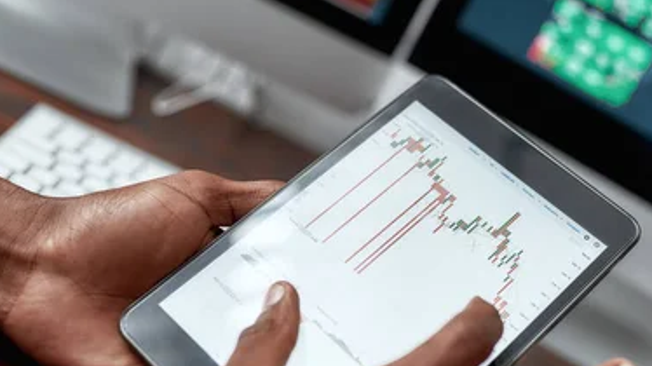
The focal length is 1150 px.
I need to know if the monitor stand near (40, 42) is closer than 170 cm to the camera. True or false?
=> True.
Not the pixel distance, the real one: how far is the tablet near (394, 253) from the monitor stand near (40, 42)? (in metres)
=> 0.389 m.
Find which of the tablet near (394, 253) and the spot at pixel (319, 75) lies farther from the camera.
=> The spot at pixel (319, 75).
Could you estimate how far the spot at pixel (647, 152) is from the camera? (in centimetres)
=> 79.5 cm.
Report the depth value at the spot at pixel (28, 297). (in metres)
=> 0.574 m.
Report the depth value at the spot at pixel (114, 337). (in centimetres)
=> 57.2 cm.
